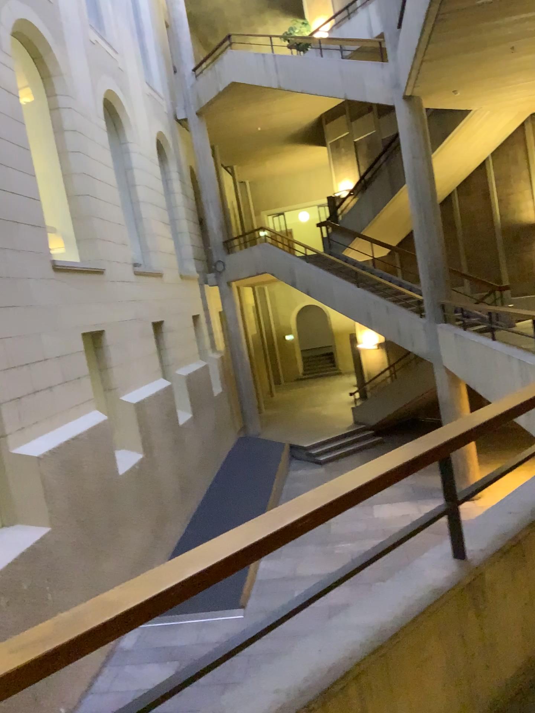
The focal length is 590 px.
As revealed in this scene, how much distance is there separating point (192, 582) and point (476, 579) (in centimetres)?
114

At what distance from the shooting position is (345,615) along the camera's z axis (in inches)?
71.3

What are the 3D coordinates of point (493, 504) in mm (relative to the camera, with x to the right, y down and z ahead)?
(915, 627, 2389)

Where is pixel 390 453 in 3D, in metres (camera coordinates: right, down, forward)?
(0.38, 0.33, 1.84)

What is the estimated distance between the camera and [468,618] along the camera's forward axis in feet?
6.39

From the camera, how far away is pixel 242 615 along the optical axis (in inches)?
58.0

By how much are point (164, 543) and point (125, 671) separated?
28cm

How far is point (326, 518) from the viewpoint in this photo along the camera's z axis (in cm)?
160

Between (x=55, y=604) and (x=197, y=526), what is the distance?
39 centimetres

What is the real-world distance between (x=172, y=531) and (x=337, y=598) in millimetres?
677

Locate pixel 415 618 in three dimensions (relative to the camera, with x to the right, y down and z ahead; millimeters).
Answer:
(450, 814, 1789)

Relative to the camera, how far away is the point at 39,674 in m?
1.08

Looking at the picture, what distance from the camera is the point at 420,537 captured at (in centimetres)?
203

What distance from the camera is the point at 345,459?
190cm

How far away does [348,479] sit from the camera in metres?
1.70

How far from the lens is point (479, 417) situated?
2115mm
